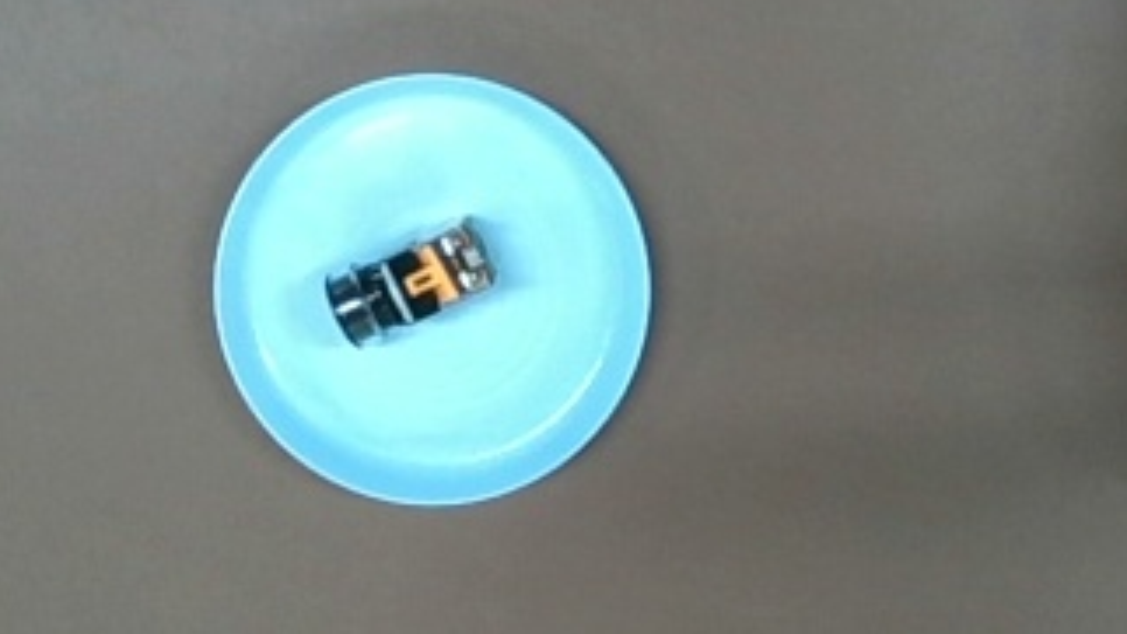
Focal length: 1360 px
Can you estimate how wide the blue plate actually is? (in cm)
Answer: 18.6 cm
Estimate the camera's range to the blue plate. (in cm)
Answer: 60.0 cm
